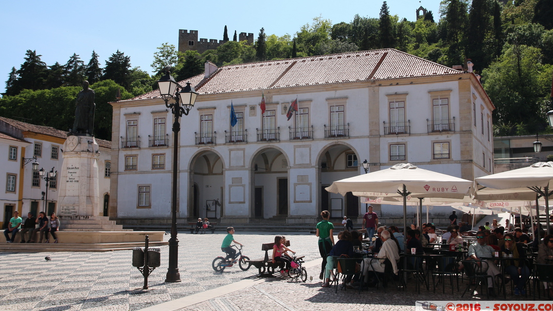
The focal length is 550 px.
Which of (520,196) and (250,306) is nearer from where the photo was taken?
(250,306)

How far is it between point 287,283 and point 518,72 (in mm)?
60707

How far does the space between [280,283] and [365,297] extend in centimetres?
234

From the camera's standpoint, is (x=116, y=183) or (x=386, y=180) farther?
(x=116, y=183)

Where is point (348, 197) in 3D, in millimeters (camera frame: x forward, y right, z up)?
(38806, 5064, -2905)

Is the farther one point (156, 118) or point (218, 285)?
point (156, 118)

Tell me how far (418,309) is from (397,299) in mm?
858

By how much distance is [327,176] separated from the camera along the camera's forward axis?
1590 inches

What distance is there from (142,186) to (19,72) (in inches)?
1495

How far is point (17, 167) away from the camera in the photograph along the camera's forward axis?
42.5 m

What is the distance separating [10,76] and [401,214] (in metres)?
57.1

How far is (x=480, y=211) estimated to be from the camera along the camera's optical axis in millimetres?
22340

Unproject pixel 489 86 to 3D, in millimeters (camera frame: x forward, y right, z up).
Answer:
(64516, 24675, 8048)

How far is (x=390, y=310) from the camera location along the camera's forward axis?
831 cm

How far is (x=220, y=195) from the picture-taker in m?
43.1

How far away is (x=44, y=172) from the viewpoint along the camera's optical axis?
30.4 metres

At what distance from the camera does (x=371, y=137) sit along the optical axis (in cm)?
3610

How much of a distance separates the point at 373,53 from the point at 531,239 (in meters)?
28.9

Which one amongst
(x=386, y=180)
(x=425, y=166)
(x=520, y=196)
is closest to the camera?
(x=386, y=180)

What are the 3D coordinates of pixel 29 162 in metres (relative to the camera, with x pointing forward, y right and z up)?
(43.52, -19.45, -0.52)

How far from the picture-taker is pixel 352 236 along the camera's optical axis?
38.8 ft

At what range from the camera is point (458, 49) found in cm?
7911

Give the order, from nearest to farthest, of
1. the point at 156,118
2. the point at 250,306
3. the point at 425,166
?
1. the point at 250,306
2. the point at 425,166
3. the point at 156,118
